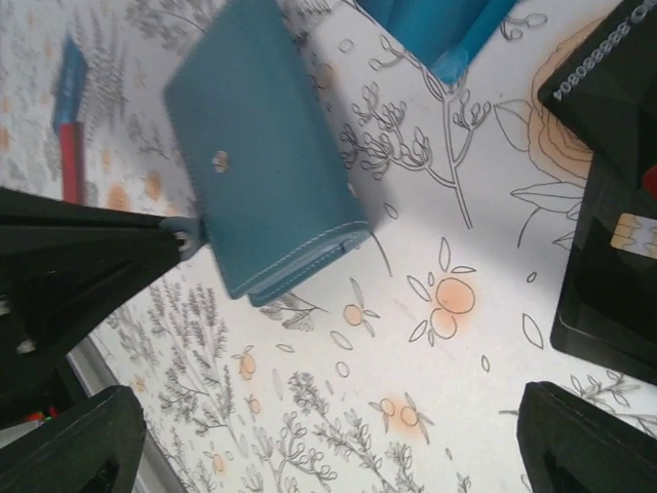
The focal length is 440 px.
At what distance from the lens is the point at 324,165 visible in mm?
148

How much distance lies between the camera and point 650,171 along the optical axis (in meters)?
0.098

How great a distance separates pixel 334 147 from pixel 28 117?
0.424 metres

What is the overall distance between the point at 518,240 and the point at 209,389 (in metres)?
0.183

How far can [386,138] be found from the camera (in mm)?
148

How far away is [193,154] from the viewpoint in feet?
0.622

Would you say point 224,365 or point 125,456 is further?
point 224,365

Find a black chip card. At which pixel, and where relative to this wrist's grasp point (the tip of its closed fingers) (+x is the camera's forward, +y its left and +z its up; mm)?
(649,298), offset (6, -72, 23)

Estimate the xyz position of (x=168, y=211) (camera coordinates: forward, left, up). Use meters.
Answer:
(0.254, 0.092, 0.020)

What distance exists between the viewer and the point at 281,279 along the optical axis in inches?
6.71

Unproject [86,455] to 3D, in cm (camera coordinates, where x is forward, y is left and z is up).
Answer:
(7.6, 4.2, -3.6)

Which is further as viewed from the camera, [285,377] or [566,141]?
[285,377]

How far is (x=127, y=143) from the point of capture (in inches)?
11.17

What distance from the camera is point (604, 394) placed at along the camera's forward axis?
109mm

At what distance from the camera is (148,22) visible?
0.836 feet

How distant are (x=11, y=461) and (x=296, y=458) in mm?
149

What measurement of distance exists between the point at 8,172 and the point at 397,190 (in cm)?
53.6

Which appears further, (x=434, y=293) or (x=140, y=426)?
(x=434, y=293)
